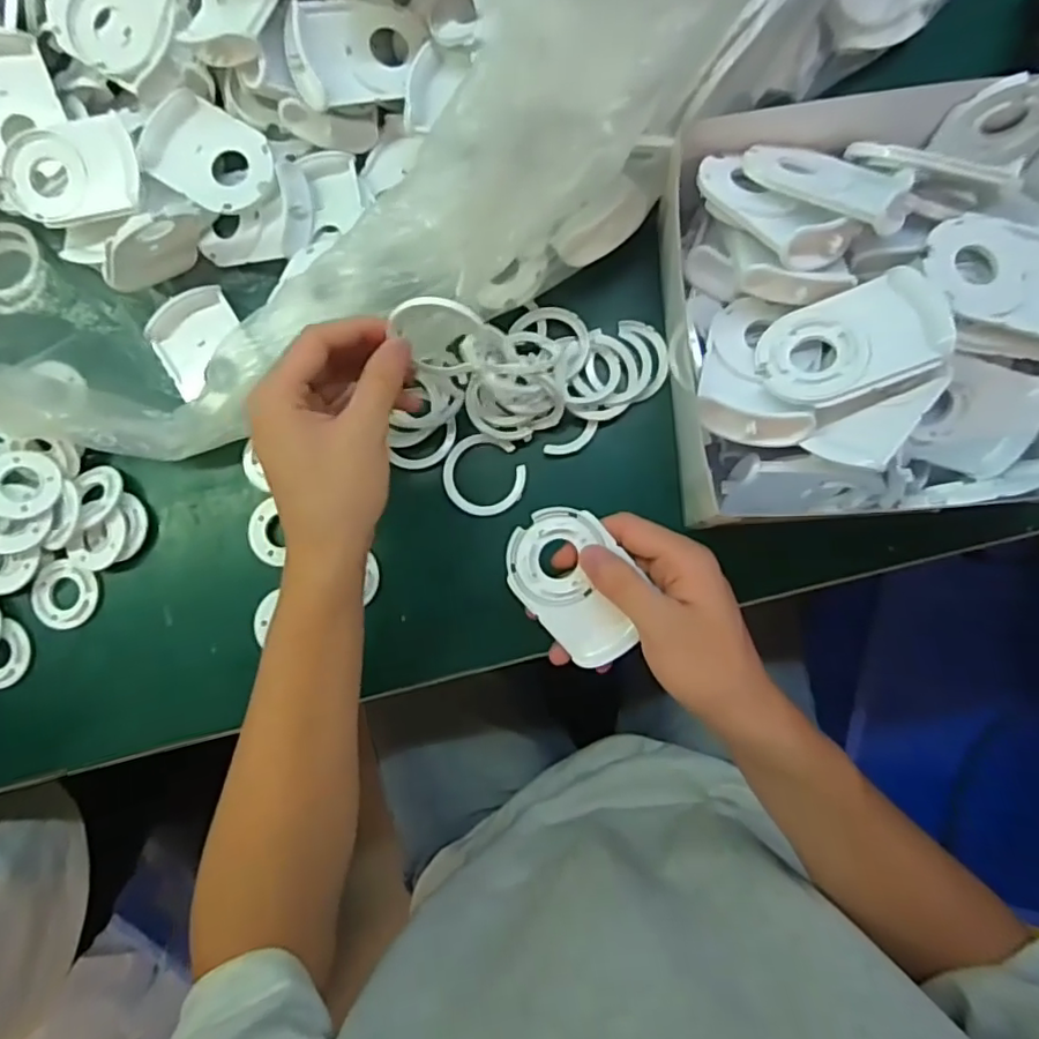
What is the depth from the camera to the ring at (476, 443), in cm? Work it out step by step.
Opposite edges: (442, 474), (526, 474)
Real size parallel to the image plane ≈ 5.3 cm
Size in pixels = 526 − 442 = 84 px
Focal length ≈ 680 px
Distance from the camera = focal length × real size ÷ size in pixels = 680 × 5.3 ÷ 84 = 42.9 cm
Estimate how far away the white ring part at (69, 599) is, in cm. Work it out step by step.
Opposite edges: (64, 559), (64, 630)
Real size parallel to the image plane ≈ 4.7 cm
Size in pixels = 630 − 559 = 71 px
Distance from the camera = focal length × real size ÷ size in pixels = 680 × 4.7 ÷ 71 = 45.0 cm
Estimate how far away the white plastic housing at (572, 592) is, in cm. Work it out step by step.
Opposite edges: (531, 517), (637, 644)
Real size parallel to the image plane ≈ 8.7 cm
Size in pixels = √((637 − 531)² + (644 − 517)²) = 165 px
Distance from the camera = focal length × real size ÷ size in pixels = 680 × 8.7 ÷ 165 = 35.9 cm
